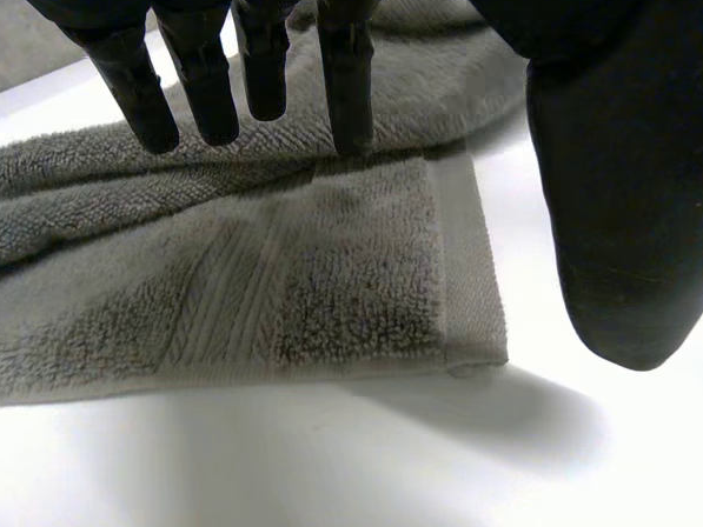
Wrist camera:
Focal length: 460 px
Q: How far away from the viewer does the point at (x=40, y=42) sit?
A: About 60.5 centimetres.
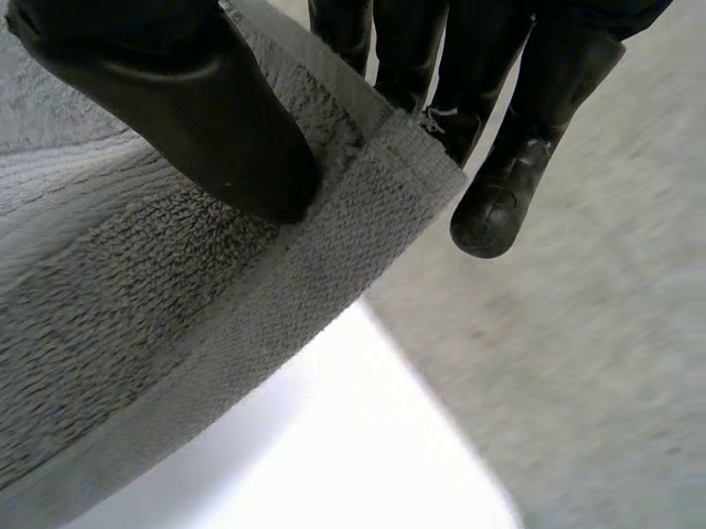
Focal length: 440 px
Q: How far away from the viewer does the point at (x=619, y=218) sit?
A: About 48.6 centimetres.
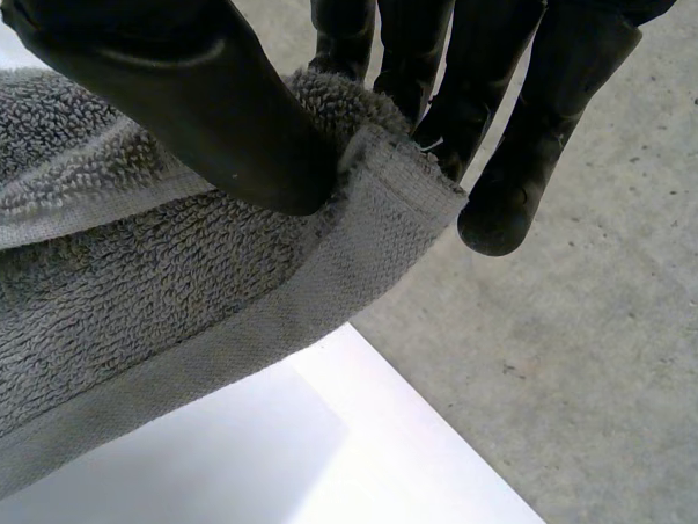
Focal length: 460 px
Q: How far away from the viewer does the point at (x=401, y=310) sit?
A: About 59.0 centimetres.
